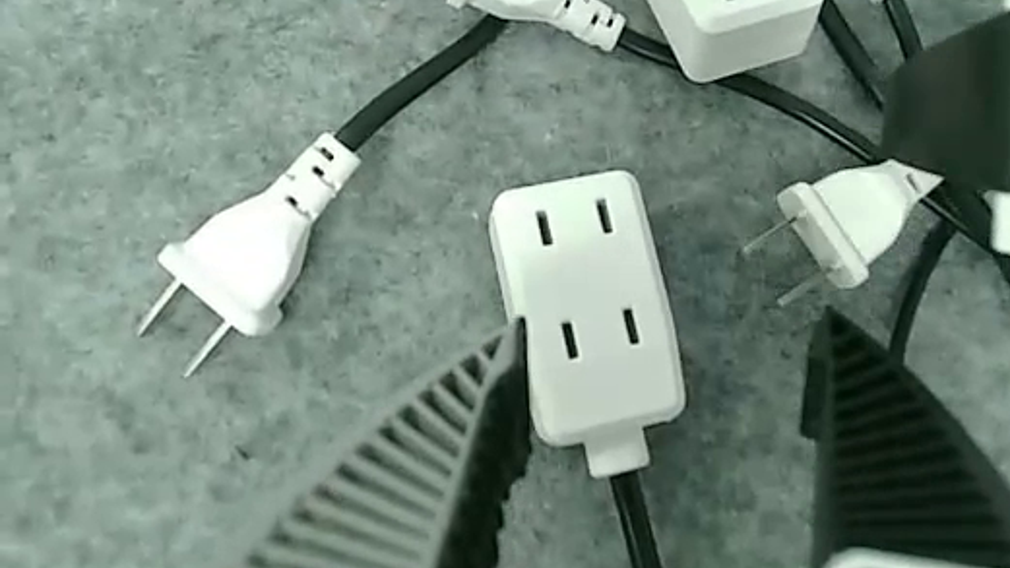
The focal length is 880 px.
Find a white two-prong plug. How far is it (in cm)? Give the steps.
Pixel: (846, 218)
Edges: (790, 187), (879, 255)
Span in pixels = √((879 − 790)² + (255 − 187)²) = 112 px
Real span ≈ 2.0 cm
Depth = focal length × real span / span in pixels = 880 × 2.0 / 112 = 15.7 cm
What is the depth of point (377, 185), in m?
0.16
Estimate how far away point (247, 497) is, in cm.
14.9
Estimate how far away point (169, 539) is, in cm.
14.6
